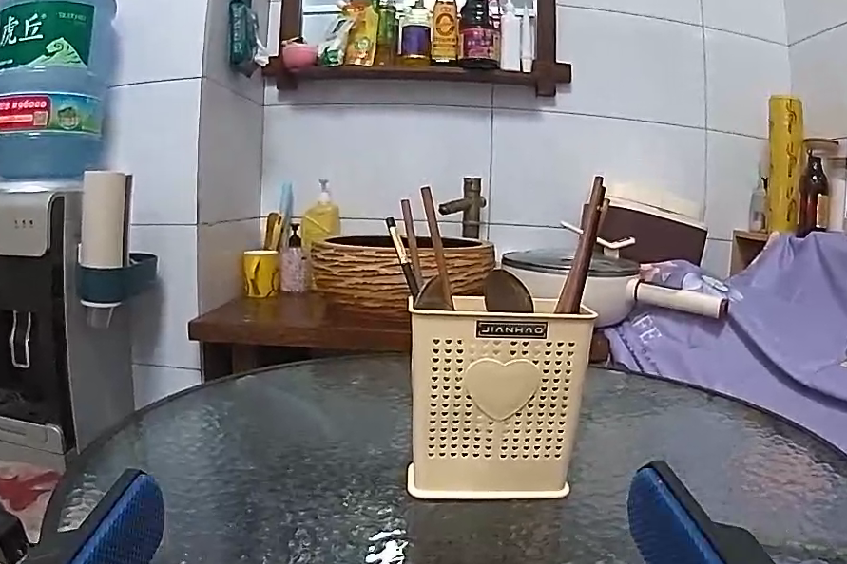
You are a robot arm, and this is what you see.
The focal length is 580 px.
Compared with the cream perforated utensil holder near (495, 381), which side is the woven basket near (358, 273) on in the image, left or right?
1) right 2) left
2) left
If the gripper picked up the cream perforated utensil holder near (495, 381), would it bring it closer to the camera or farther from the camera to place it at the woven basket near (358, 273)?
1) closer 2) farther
2) farther
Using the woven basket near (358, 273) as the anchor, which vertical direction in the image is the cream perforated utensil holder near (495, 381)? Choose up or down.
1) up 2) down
2) down
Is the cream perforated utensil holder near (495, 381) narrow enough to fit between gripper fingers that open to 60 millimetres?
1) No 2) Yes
1) No
